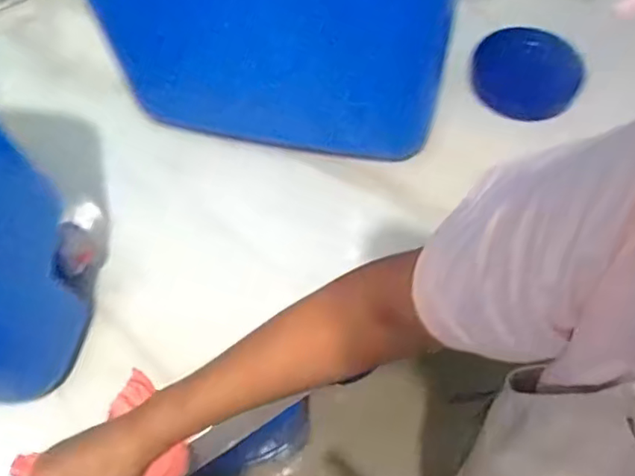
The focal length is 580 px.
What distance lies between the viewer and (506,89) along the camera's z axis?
613 mm

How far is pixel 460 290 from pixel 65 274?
34.0 cm

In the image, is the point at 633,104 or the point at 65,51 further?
the point at 633,104

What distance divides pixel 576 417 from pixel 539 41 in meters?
0.469

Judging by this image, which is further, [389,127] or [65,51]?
[65,51]

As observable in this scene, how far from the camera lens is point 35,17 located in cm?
72.8

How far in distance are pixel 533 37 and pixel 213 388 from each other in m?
0.504

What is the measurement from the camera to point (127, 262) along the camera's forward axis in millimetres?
573

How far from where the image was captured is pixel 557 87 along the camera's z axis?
1.998 ft

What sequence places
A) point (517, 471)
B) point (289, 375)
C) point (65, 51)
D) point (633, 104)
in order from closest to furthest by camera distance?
1. point (517, 471)
2. point (289, 375)
3. point (65, 51)
4. point (633, 104)

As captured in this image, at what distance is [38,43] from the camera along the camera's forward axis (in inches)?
27.48

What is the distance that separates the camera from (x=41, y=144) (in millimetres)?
642

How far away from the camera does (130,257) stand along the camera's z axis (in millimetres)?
577

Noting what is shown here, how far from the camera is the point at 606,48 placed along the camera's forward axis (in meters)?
0.738

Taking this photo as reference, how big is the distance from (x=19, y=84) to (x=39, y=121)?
0.056 m

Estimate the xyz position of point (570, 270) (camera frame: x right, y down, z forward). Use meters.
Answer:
(0.102, 0.013, 0.233)

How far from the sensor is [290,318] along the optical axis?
1.370ft

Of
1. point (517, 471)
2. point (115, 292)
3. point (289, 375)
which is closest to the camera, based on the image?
point (517, 471)

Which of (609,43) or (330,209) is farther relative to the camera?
(609,43)

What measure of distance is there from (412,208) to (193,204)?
8.80 inches

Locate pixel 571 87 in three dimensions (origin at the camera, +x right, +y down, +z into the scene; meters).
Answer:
(0.267, -0.158, 0.607)

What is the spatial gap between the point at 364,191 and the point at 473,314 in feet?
0.937

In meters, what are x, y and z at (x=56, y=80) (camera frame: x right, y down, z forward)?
(-0.299, -0.180, 0.669)
